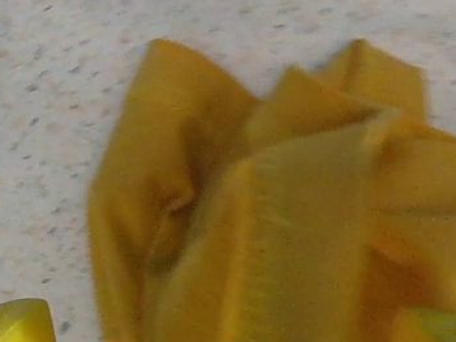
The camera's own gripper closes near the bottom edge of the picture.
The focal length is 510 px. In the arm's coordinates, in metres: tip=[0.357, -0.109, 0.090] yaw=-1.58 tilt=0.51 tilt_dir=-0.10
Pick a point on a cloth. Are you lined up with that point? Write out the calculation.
Cloth: pixel (267, 230)
Where the gripper would land: (220, 330)
Gap right in the picture ≈ 0.008 m
Gap up in the picture ≈ 0.020 m
Picture right, in the arm's axes = (cos(yaw), sin(yaw)) = (cos(-1.58), sin(-1.58)) = (-0.009, -1.000)
Picture up, in the arm's axes = (-sin(yaw), cos(yaw)) = (1.000, -0.009)
Move = gap right × picture right + gap up × picture up = 0.008 × (-0.009, -1.000) + 0.020 × (1.000, -0.009) = (0.020, -0.008) m
Target = tip + move = (0.357, -0.109) + (0.020, -0.008) = (0.377, -0.117) m
Distance to move = √(0.020² + (-0.008)²) = 0.022 m
Lined up (within 0.02 m)? 0.022 ≥ 0.02, so no
